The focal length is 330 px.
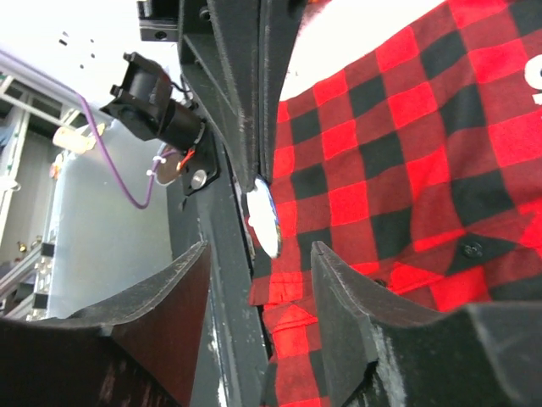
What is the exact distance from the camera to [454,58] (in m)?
0.301

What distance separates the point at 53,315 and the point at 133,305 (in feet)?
2.308

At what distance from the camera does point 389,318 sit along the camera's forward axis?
0.213 ft

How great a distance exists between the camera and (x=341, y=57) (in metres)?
0.393

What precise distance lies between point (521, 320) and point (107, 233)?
0.665 meters

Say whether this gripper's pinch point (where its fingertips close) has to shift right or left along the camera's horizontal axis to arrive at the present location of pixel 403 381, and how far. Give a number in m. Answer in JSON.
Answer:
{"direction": "right", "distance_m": 0.026}

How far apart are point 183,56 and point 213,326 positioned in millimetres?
301

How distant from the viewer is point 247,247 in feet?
1.276

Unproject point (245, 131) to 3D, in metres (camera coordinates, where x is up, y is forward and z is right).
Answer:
(0.032, 0.145, -0.012)

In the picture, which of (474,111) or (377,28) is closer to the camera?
(474,111)

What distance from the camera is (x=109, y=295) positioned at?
1.755ft

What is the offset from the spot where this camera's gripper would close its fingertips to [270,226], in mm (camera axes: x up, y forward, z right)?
(10, 5, 5)

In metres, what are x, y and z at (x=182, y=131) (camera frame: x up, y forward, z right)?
(0.106, 0.480, -0.131)

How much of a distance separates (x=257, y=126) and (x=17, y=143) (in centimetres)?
248.5

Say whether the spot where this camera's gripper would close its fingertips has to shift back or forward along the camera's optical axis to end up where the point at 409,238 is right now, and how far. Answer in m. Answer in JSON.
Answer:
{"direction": "forward", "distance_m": 0.126}

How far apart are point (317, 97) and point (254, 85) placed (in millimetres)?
274

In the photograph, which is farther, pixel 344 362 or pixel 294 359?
pixel 294 359

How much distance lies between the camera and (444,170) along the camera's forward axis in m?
0.274

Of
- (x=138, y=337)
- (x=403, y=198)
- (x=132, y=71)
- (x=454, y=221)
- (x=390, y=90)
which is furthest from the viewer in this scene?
(x=132, y=71)

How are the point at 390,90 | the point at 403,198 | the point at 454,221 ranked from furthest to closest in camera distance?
the point at 390,90 > the point at 403,198 > the point at 454,221

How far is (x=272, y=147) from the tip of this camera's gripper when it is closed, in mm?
46

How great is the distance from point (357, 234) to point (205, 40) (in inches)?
8.39

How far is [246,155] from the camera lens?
0.150 meters

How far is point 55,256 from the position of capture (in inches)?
28.38

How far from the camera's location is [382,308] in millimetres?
76

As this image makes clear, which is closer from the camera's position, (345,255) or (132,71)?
(345,255)

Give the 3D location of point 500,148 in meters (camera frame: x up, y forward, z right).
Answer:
(0.044, 0.254, 0.175)
